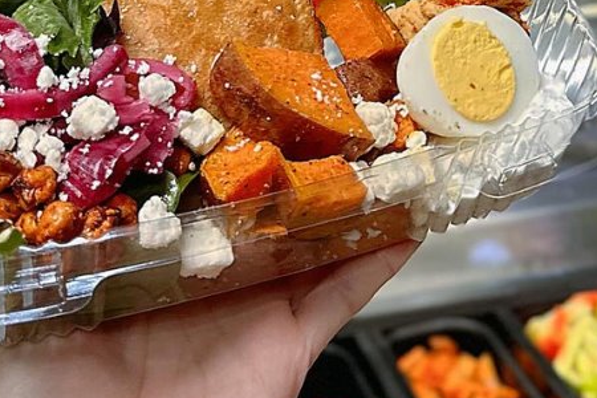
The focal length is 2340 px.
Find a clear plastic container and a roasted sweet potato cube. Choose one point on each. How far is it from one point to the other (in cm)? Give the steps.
Clear plastic container: pixel (218, 228), depth ≈ 61.3 cm
Roasted sweet potato cube: pixel (285, 101), depth ≈ 61.9 cm
Offset across the image ≈ 3.7 cm
Depth offset = 61.9 − 61.3 = 0.6 cm
Straight-line distance = √(offset across the image² + depth offset²) = √(3.7² + 0.6²) = 3.7 cm
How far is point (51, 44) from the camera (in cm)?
61.6
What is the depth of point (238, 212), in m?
0.613
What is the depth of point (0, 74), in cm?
60.7
